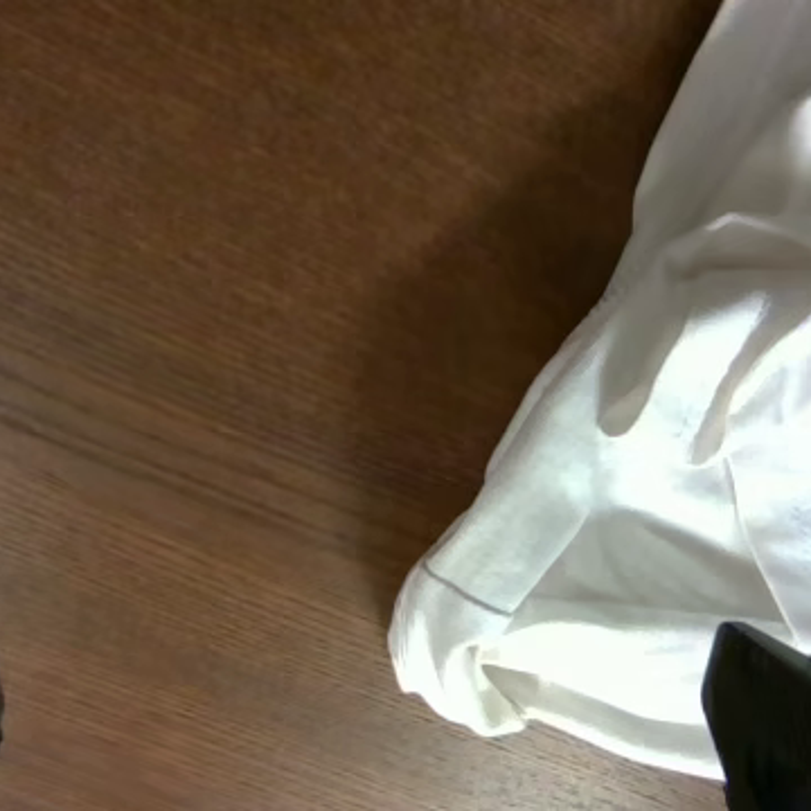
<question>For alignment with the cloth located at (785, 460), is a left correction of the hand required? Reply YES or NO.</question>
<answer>NO</answer>
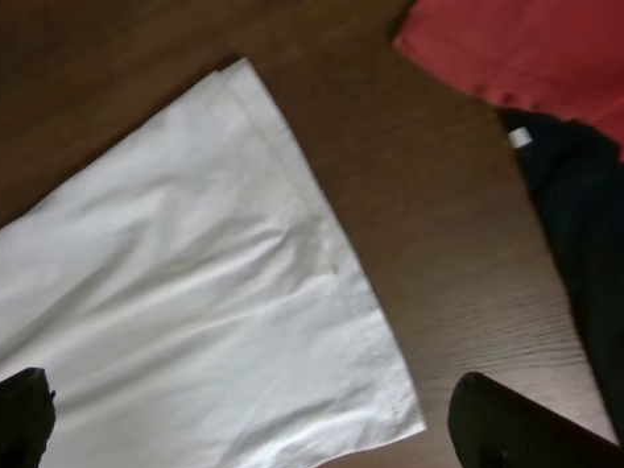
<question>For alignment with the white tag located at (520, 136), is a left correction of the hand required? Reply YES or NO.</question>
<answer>NO</answer>
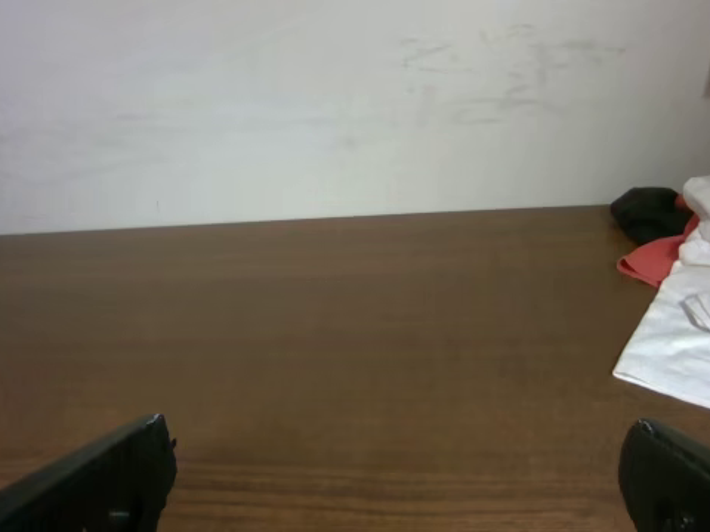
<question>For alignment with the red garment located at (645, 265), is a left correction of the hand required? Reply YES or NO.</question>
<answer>NO</answer>
